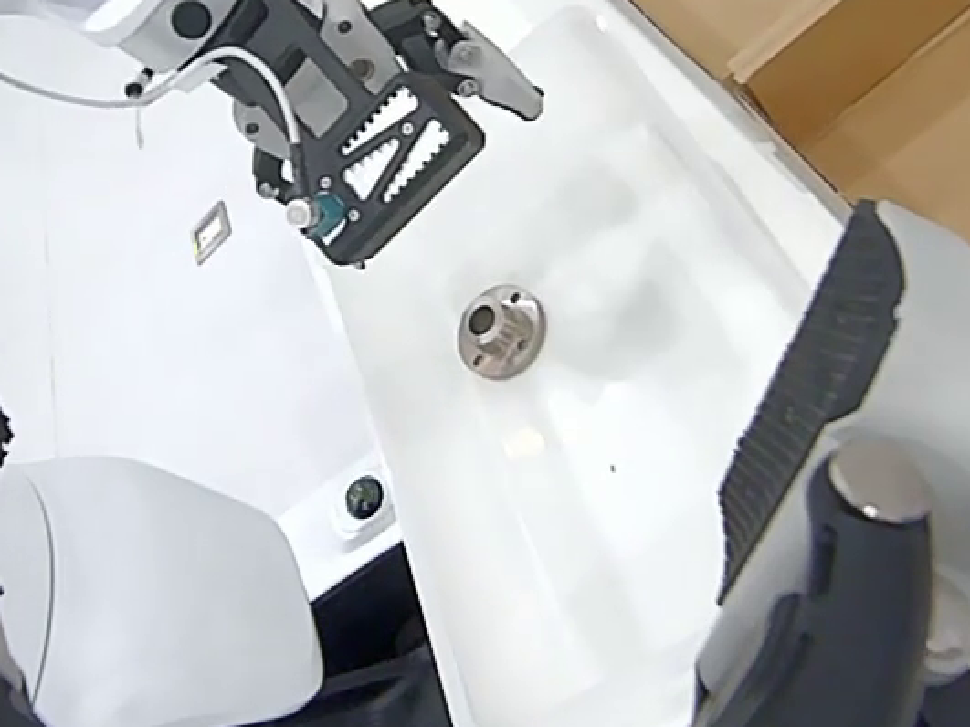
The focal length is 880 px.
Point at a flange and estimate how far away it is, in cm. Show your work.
Pixel: (501, 329)
Endpoints: (480, 374), (522, 291)
Size in pixels = √((522 - 480)² + (374 - 291)²) = 93 px
Real size ≈ 5.3 cm
Distance = focal length · real size / size in pixels = 880 · 5.3 / 93 = 50.2 cm
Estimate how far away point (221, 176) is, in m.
2.440
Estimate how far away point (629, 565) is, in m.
0.411
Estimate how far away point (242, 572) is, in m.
0.552
